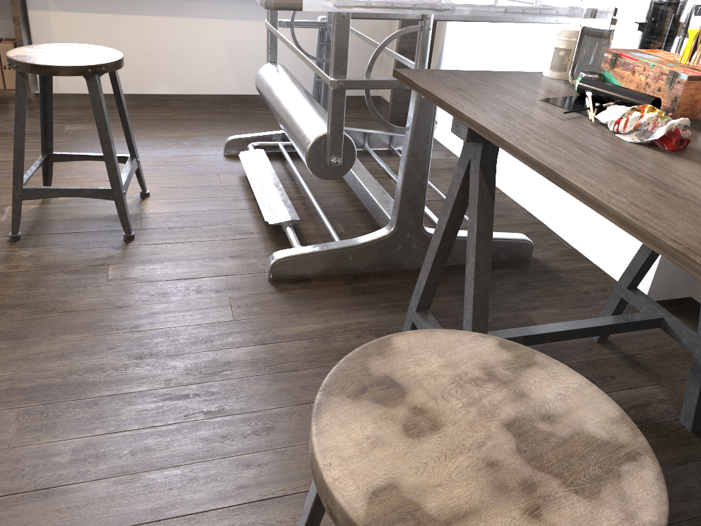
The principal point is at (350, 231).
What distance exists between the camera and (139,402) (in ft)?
4.13

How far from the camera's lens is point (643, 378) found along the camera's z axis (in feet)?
4.83

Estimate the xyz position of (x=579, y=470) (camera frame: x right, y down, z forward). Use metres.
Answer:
(0.20, 0.21, 0.52)

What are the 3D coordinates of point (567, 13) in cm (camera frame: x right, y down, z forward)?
(54, -54, 151)

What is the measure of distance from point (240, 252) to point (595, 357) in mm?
1039

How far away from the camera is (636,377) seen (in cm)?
147

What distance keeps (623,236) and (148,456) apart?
147 centimetres

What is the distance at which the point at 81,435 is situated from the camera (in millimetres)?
1167

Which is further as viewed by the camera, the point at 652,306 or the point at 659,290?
the point at 659,290

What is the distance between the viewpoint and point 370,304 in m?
1.66

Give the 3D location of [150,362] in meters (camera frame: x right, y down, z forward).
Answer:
(-0.45, 0.30, 1.37)

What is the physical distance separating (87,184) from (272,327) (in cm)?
109

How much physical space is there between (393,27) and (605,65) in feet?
8.08

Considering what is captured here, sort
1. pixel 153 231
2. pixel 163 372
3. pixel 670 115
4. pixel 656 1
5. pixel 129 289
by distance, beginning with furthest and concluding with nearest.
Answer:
pixel 153 231, pixel 129 289, pixel 163 372, pixel 656 1, pixel 670 115

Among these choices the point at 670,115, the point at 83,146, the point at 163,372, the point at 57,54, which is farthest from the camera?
the point at 83,146

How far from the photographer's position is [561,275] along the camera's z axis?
1898 mm

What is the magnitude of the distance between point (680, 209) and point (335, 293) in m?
1.10

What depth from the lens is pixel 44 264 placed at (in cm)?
169

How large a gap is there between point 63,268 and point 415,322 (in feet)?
3.33

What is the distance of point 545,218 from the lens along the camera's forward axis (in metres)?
2.23

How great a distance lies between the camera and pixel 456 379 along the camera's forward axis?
614 mm

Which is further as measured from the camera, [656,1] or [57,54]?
[57,54]

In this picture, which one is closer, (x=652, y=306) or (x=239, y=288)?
(x=652, y=306)
